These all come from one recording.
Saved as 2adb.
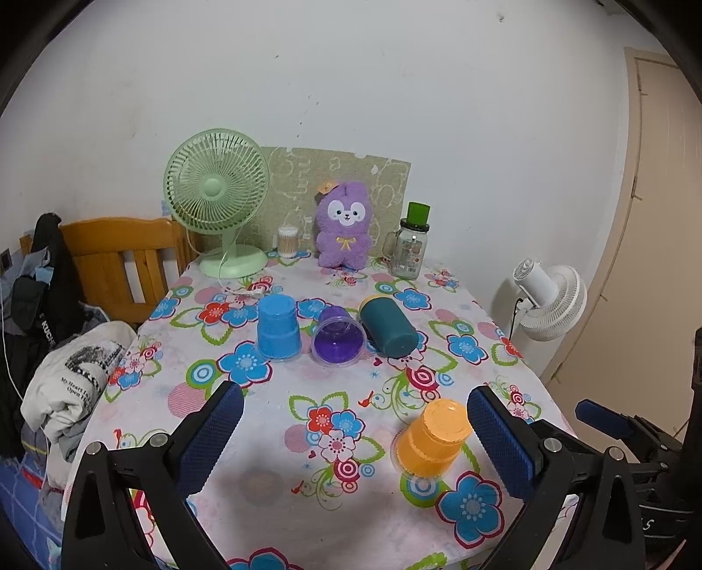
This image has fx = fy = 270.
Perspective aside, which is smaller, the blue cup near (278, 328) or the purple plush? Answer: The blue cup
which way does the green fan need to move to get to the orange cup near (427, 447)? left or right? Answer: Right
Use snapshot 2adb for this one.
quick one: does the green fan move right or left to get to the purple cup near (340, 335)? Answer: Right
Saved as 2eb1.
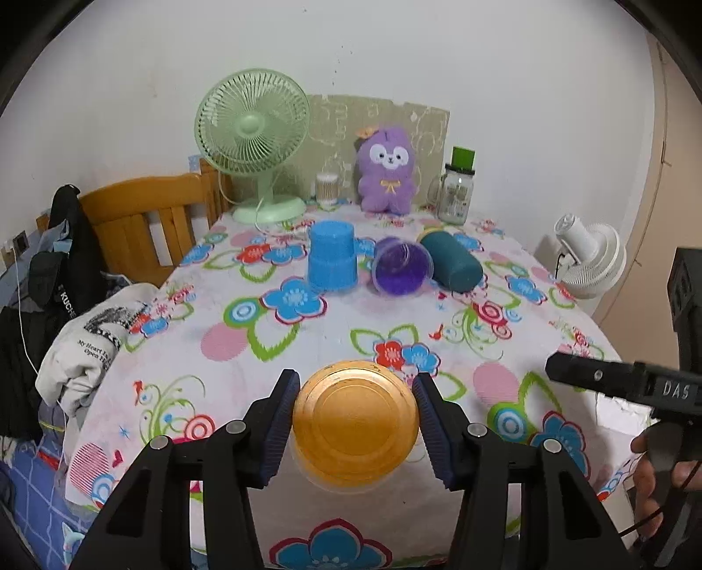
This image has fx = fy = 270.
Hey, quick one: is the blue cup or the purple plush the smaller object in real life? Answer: The blue cup
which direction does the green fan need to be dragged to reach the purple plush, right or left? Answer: Right
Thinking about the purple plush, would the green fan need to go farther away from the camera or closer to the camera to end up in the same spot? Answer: Farther
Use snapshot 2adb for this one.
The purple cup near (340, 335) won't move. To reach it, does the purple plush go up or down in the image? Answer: Down
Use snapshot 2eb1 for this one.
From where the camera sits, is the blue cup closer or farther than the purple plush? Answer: Closer
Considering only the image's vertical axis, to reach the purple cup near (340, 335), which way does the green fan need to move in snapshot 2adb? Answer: Down
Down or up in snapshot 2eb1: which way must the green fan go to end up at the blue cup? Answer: Down
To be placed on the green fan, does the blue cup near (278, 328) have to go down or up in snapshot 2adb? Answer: Up
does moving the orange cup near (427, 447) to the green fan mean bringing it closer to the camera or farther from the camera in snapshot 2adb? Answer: Farther
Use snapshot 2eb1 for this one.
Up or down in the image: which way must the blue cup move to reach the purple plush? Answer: Up
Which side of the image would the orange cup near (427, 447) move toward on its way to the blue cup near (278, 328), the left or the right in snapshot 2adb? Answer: Left
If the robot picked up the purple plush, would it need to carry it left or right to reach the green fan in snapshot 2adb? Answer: Left
